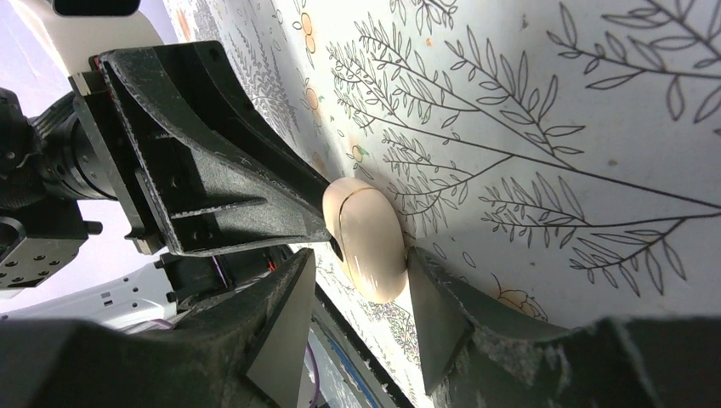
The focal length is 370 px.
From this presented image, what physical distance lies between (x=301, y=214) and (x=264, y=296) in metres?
0.082

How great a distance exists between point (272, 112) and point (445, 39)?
188 millimetres

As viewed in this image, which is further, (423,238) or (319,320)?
(319,320)

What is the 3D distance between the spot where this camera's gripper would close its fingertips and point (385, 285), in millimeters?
16

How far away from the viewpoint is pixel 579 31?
0.208ft

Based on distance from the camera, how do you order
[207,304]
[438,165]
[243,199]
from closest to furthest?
[438,165] < [243,199] < [207,304]

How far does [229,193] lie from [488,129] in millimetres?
129

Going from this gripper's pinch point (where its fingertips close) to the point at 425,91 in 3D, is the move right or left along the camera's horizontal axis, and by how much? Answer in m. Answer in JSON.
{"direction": "right", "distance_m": 0.018}

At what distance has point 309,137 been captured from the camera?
0.209 meters

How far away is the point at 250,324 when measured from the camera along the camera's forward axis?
0.073 metres

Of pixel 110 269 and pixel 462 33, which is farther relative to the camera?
pixel 110 269

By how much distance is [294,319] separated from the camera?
10.3 cm

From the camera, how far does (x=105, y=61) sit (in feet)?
0.494

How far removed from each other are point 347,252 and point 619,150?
9.8 centimetres

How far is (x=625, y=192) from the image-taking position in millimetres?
67

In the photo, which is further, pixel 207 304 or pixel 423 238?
pixel 207 304

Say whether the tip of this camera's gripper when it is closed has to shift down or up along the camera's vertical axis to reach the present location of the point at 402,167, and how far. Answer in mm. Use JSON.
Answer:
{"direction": "up", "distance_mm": 33}

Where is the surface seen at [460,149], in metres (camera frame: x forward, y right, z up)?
(0.102, 0.027, 0.016)

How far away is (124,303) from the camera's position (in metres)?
0.432

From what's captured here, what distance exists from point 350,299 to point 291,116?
0.454 feet

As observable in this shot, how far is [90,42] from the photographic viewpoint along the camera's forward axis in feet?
0.558

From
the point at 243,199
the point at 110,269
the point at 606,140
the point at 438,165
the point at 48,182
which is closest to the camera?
the point at 606,140

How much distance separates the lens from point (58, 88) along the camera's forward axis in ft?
1.942

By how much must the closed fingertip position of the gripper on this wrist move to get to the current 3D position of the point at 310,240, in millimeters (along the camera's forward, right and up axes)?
(28, -25, 2)

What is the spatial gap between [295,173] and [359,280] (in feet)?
0.234

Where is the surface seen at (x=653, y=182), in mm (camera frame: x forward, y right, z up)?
(62, 50, 4)

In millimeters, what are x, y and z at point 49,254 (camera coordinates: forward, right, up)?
(239, -207, -31)
